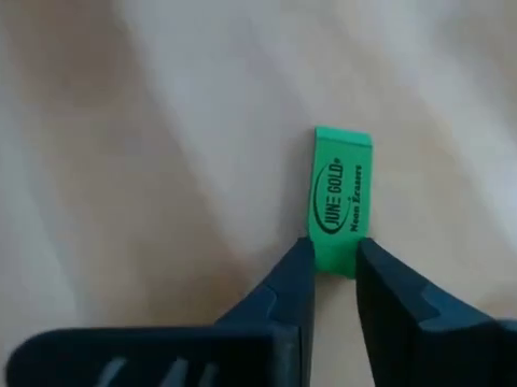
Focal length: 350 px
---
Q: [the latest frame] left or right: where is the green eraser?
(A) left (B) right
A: (B)
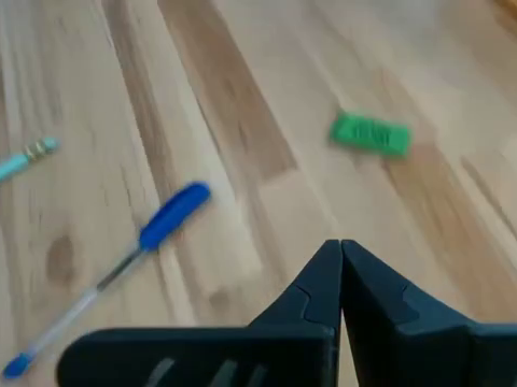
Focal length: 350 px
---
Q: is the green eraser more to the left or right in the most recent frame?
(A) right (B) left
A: (A)
